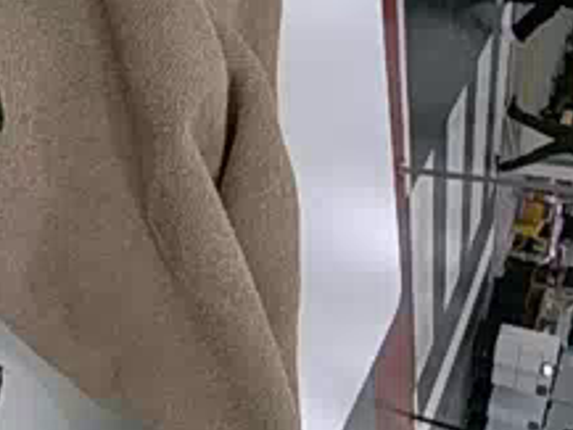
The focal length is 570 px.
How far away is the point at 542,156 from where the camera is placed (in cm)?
727.0

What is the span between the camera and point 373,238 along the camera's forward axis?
28.37 inches

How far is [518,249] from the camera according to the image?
8.75 metres

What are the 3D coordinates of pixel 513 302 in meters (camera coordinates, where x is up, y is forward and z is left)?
(-1.298, 8.797, -3.300)

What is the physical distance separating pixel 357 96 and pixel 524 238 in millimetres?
8811

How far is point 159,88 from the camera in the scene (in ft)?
0.97

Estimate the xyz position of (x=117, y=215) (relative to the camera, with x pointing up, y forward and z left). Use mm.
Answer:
(0, 304, 92)

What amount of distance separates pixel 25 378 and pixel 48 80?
0.522 ft

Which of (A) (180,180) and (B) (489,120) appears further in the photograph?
(B) (489,120)

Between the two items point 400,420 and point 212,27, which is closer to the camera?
point 212,27

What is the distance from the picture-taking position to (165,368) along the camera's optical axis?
32.7cm

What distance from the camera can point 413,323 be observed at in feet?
15.63

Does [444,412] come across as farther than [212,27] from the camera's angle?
Yes

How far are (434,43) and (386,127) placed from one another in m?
3.50

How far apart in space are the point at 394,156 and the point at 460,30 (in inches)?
60.91

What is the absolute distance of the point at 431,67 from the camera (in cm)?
398.8

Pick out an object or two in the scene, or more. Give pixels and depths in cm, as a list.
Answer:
- towel (91, 199): 29.0 cm

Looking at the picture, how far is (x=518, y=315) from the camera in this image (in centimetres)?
871.8
